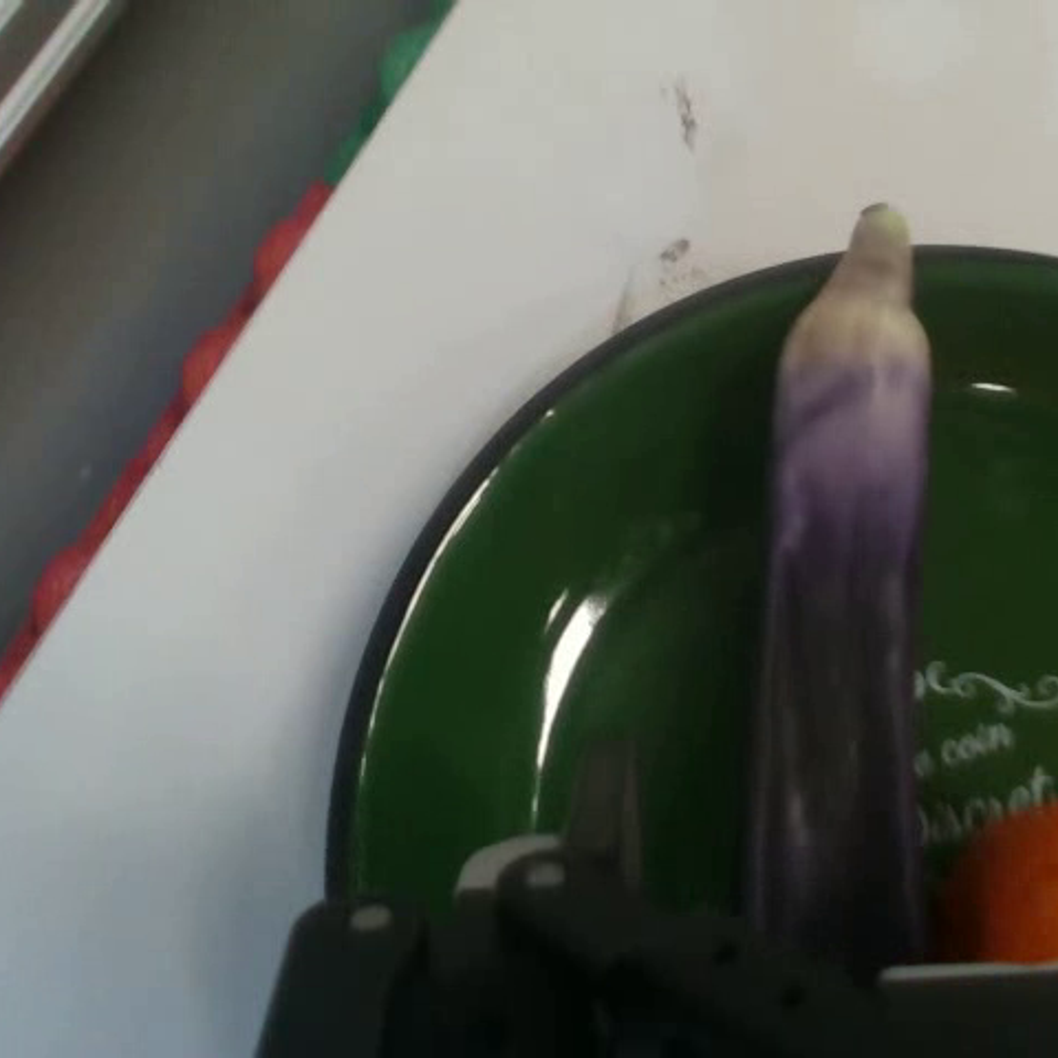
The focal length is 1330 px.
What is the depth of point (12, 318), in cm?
45.4
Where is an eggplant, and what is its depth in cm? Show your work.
Location: (832, 827)
Edge pixels: (767, 591), (917, 593)
Apparent span = sqrt((917 - 767)^2 + (593 - 591)^2) = 150 px
True span: about 2.6 cm
Distance = focal length * true span / apparent span = 1330 * 2.6 / 150 = 23.1 cm
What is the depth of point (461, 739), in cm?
25.1
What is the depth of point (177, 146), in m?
0.476
